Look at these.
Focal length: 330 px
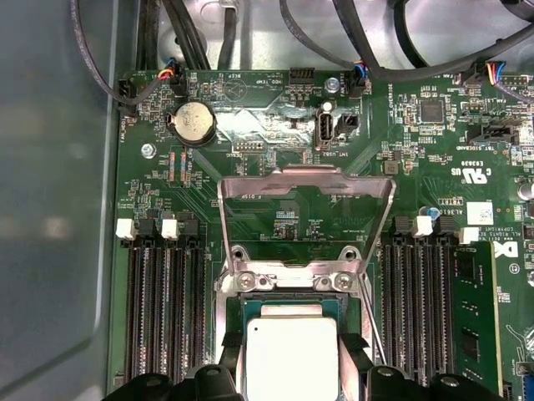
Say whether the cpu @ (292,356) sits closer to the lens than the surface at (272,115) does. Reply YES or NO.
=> YES
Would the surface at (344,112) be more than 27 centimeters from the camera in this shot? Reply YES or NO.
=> NO
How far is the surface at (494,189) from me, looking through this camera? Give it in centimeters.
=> 16.7 centimeters
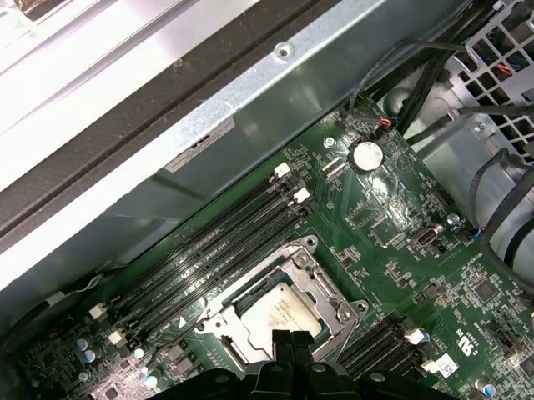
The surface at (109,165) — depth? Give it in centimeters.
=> 7.8 centimeters
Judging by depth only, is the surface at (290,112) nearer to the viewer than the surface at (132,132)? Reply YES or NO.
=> NO
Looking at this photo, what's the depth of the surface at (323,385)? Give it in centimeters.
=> 9.7 centimeters
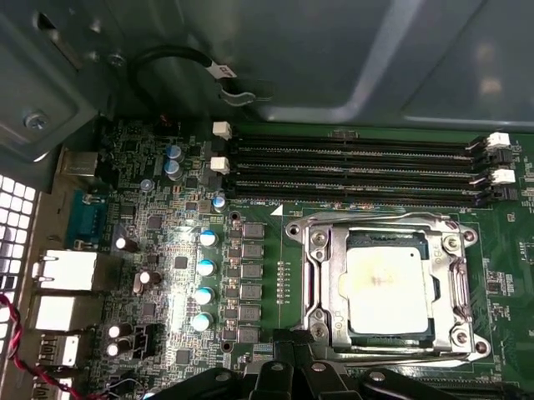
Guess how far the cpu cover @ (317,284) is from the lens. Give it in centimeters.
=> 16.5 centimeters
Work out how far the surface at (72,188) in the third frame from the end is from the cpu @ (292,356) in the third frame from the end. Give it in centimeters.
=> 11.9 centimeters
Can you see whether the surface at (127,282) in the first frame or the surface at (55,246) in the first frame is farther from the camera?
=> The surface at (127,282) in the first frame
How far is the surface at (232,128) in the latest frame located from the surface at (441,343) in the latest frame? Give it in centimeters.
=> 15.2 centimeters
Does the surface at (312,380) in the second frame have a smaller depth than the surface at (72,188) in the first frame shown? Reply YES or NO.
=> YES
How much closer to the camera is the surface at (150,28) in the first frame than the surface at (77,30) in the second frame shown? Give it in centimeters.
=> 5.5 centimeters
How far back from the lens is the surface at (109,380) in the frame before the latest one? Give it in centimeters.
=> 22.0 centimeters
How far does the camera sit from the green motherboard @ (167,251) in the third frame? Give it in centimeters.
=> 17.5 centimeters
